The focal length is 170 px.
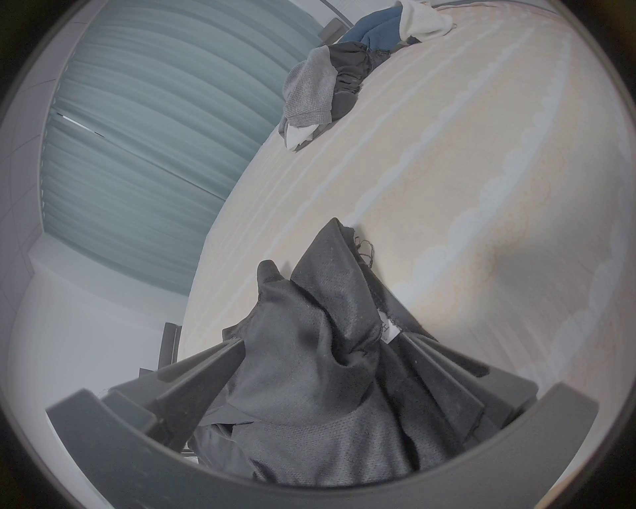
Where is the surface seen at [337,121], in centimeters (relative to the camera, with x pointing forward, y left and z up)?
(25.4, -3.4, 23.2)

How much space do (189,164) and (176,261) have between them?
4.224 ft

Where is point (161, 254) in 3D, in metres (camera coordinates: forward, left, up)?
(1.704, 1.965, -0.003)

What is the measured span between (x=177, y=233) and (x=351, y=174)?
218.6cm

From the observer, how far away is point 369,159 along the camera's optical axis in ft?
0.512

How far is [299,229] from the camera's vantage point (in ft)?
0.661

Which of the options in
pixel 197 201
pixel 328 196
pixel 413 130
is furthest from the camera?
pixel 197 201

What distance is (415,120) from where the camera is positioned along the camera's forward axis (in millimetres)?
127

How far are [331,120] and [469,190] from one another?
264 mm

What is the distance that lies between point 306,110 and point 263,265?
25.9 cm

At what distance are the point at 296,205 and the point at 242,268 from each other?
0.528ft

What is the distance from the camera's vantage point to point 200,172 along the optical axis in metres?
1.285

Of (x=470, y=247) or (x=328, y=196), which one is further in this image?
(x=328, y=196)

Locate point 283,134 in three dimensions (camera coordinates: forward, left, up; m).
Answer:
(0.398, 0.091, 0.321)

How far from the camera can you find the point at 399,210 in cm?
11.3

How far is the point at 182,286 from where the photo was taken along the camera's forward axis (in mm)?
2108

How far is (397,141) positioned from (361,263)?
12.5cm

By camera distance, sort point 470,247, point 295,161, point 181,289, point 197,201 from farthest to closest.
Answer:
point 181,289 → point 197,201 → point 295,161 → point 470,247

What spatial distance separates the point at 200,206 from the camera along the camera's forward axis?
1.503 m

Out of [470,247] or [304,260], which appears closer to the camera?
[470,247]

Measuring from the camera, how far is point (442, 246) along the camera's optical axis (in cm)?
8.4

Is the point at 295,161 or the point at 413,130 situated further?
the point at 295,161

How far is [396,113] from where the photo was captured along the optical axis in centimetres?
15.1
